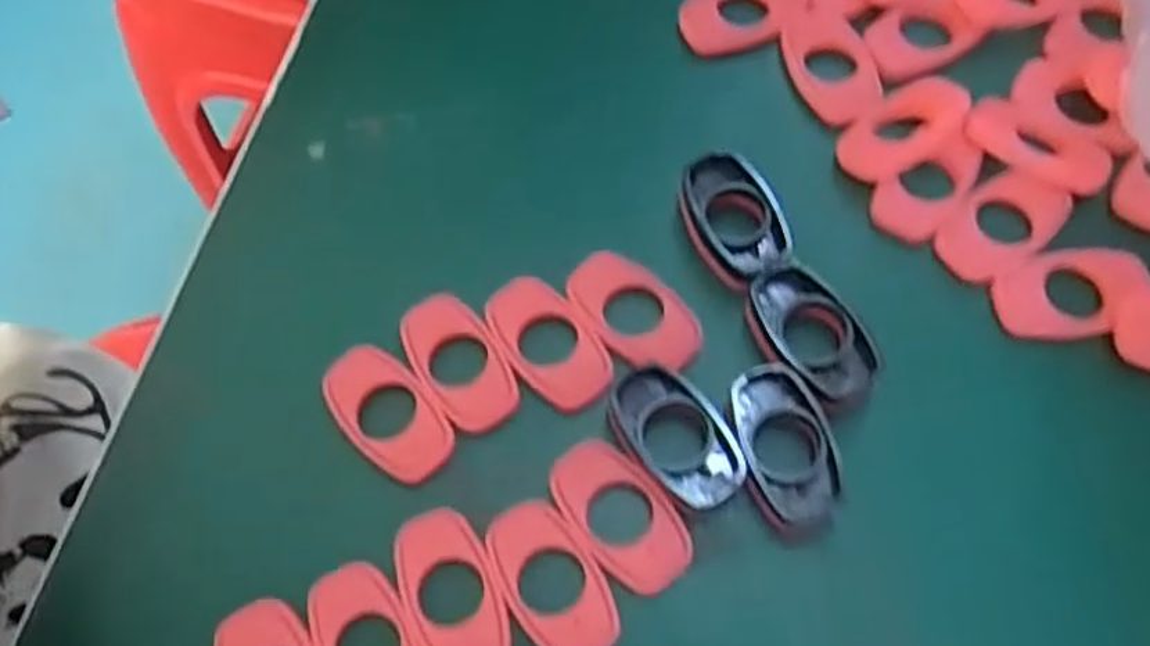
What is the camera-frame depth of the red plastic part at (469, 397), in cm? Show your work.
Edges: (420, 301), (497, 425)
Real size across the line of sight: about 3.2 cm
Apparent size = sqrt((497 - 420)^2 + (425 - 301)^2) = 146 px
Focal length: about 900 px
Distance = focal length * real size / apparent size = 900 * 3.2 / 146 = 19.7 cm
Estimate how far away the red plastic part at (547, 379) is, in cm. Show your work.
Edges: (502, 286), (594, 400)
Real size across the line of sight: about 3.2 cm
Apparent size = sqrt((594 - 502)^2 + (400 - 286)^2) = 146 px
Distance = focal length * real size / apparent size = 900 * 3.2 / 146 = 19.7 cm
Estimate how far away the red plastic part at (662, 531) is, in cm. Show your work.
Edges: (570, 448), (671, 583)
Real size across the line of sight: about 3.4 cm
Apparent size = sqrt((671 - 570)^2 + (583 - 448)^2) = 169 px
Distance = focal length * real size / apparent size = 900 * 3.4 / 169 = 18.1 cm
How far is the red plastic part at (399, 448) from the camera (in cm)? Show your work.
Edges: (339, 358), (434, 473)
Real size across the line of sight: about 3.2 cm
Apparent size = sqrt((434 - 339)^2 + (473 - 358)^2) = 149 px
Distance = focal length * real size / apparent size = 900 * 3.2 / 149 = 19.3 cm
